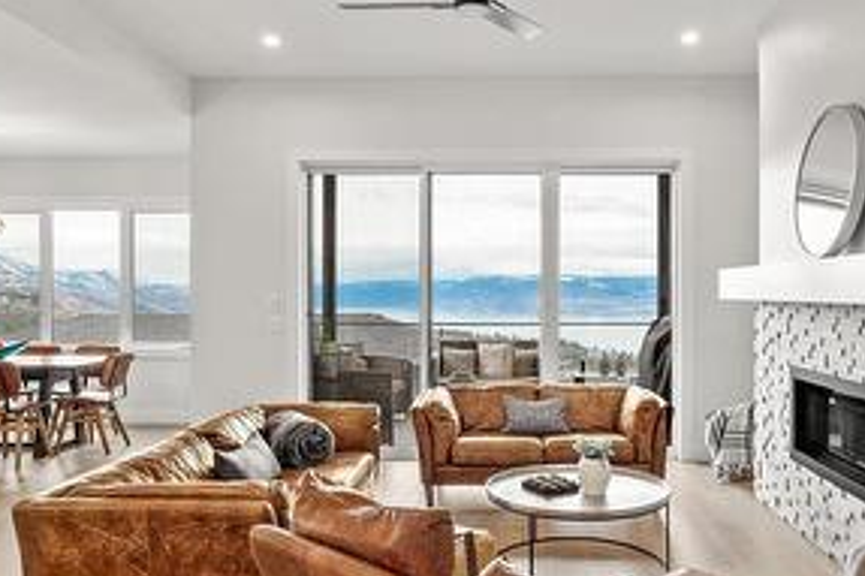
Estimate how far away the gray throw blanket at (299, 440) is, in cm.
409.0
